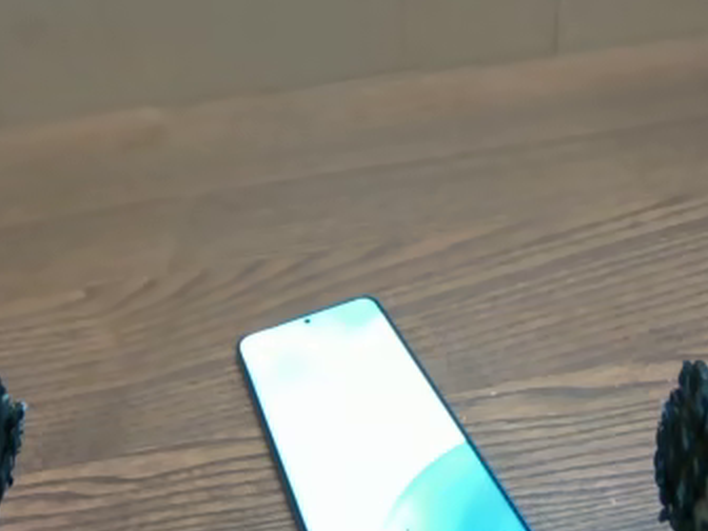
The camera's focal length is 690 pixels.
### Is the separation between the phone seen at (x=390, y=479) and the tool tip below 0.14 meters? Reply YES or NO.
NO.

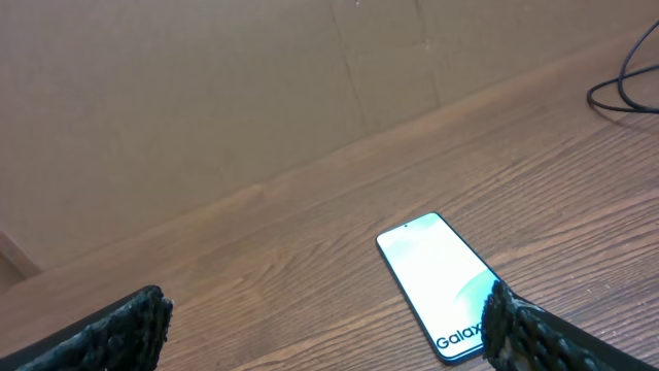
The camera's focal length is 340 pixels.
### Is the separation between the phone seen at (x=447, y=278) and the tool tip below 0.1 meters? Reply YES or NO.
NO.

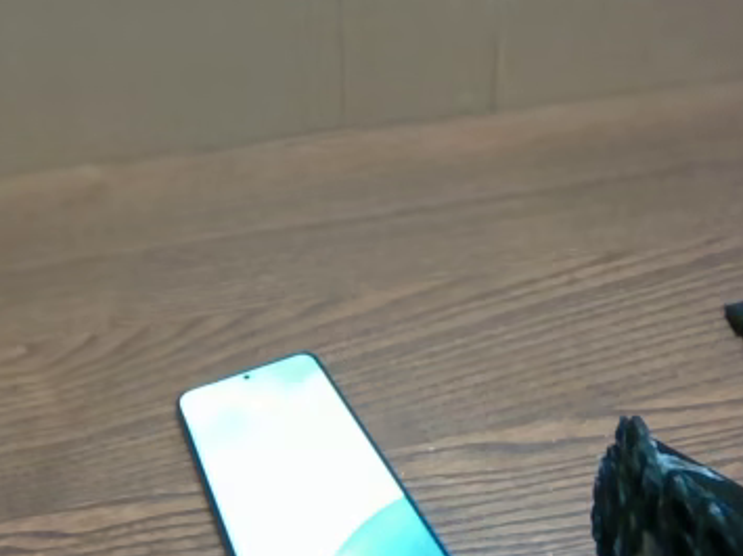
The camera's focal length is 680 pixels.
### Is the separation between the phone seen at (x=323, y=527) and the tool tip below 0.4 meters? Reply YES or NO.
YES.

